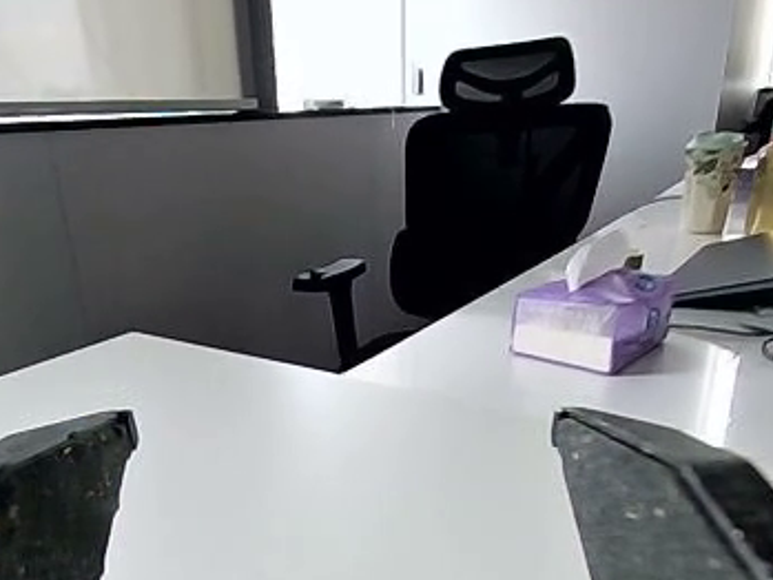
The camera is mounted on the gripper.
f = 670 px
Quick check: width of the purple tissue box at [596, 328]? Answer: 7.8 centimetres
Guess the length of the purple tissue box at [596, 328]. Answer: 13.0 centimetres
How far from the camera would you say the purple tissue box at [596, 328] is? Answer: 55.4 centimetres
